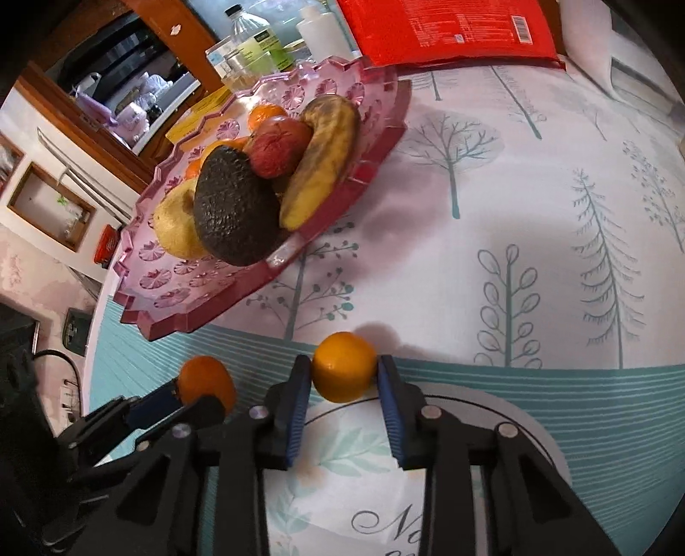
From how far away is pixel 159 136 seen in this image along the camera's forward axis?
0.91 meters

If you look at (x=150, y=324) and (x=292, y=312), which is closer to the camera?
(x=150, y=324)

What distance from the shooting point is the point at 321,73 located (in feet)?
0.59

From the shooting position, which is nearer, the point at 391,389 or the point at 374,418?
the point at 391,389

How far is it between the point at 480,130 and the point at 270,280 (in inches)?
8.16

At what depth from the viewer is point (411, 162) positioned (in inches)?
6.91

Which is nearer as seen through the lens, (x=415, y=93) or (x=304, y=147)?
(x=304, y=147)

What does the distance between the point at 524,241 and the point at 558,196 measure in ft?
0.18

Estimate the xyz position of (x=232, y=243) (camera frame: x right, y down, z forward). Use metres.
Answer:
(-0.064, -0.030, 0.140)

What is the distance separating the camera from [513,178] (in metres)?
0.14

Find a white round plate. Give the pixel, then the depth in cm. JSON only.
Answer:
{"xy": [505, 411], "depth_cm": 10.2}

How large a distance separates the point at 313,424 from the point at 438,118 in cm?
25.8

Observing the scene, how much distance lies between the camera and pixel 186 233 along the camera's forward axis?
0.525 feet

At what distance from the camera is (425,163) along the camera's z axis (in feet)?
0.56

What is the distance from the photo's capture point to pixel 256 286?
0.09m

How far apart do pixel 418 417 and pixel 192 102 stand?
173.7 centimetres

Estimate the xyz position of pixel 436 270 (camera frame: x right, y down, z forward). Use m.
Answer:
(0.053, -0.014, 0.142)

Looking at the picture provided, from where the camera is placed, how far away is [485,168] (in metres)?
0.15

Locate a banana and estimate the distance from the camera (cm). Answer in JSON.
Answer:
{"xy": [321, 163], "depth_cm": 12.9}
